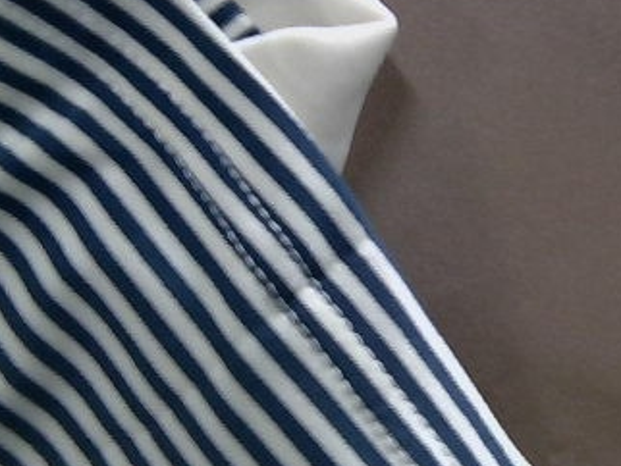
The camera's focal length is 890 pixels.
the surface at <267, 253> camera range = 14.4 centimetres.
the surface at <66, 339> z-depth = 15.0 centimetres.
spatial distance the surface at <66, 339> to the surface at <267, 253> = 3.6 centimetres.
